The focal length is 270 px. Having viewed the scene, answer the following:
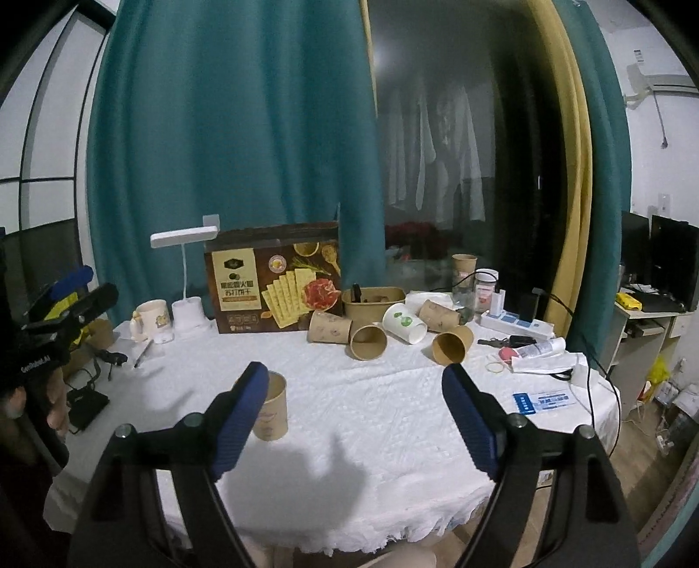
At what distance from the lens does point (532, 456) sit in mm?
52

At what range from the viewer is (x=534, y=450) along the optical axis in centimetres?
5.4

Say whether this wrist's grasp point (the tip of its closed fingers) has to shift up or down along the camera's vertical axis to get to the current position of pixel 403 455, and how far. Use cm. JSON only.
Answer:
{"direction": "down", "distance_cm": 17.6}

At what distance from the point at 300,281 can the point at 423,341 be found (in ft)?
1.027

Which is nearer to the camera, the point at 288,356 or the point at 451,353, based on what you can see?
the point at 451,353

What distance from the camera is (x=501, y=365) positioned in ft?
1.486

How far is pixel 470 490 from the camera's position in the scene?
0.229 metres

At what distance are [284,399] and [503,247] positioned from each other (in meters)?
1.229

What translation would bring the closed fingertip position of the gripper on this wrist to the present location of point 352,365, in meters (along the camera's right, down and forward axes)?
(-0.004, 0.105, 0.379)

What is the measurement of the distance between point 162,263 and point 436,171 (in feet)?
4.156

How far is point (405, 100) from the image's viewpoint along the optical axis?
1.058 meters

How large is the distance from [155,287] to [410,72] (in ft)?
4.841

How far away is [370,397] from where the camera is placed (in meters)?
0.416

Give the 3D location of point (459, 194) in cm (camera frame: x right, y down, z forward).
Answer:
(56.7, -52.8, 129.1)

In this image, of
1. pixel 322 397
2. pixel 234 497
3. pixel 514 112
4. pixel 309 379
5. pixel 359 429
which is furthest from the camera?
pixel 514 112

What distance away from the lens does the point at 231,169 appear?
0.601 m

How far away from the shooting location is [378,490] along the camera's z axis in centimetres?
24.9

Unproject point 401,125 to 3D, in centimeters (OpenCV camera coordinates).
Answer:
(23.0, -80.4, 109.1)

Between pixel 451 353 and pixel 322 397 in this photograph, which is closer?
pixel 322 397

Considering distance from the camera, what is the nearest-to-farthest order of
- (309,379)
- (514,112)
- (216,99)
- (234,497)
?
(234,497), (309,379), (216,99), (514,112)

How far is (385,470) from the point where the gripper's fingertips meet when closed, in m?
0.239

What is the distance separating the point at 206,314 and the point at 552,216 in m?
1.362

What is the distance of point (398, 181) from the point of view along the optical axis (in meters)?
1.187

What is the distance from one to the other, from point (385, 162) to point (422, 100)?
1.428 ft

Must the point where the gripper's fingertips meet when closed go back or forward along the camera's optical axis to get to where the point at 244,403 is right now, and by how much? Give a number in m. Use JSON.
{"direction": "back", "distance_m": 0.043}

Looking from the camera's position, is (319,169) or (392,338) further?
(319,169)

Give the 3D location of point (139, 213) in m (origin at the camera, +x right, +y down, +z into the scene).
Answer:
(-0.637, -0.235, 0.580)
